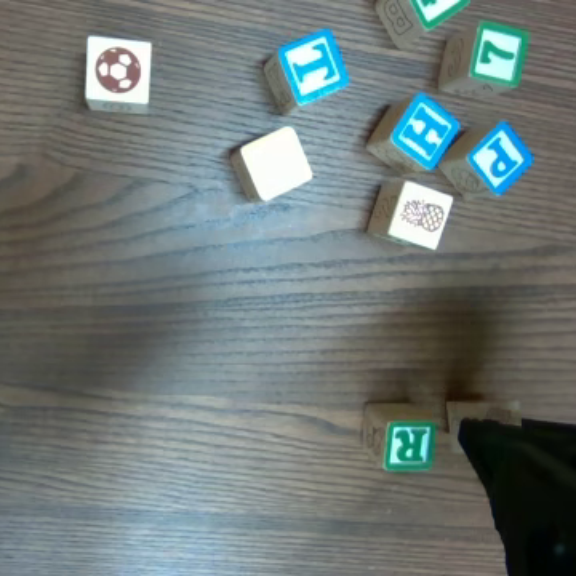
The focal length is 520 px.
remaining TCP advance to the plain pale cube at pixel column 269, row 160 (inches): 7.7
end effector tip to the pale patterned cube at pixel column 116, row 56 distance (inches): 8.5
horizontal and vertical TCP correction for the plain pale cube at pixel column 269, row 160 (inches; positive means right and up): (1.1, 0.6)
